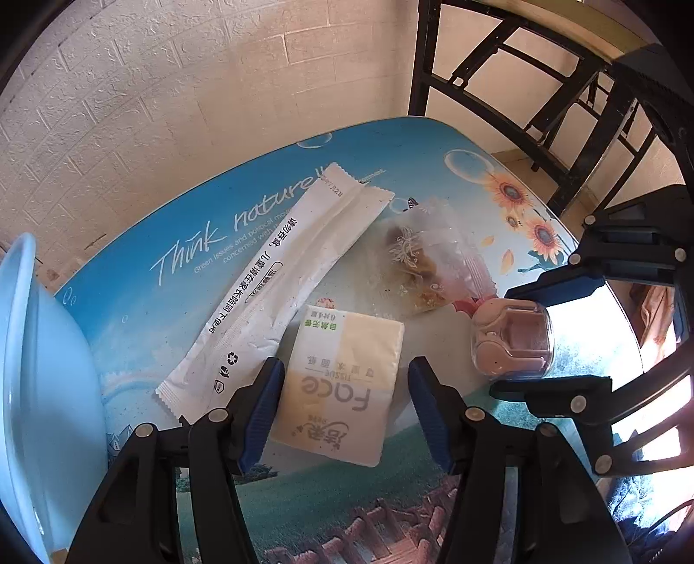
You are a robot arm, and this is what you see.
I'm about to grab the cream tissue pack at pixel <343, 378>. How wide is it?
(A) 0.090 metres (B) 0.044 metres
B
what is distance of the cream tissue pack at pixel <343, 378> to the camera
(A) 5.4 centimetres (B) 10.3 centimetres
B
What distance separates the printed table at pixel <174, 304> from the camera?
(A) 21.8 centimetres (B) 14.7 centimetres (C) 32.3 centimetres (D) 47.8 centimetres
B
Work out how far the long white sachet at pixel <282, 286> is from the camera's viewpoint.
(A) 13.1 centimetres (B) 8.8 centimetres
A
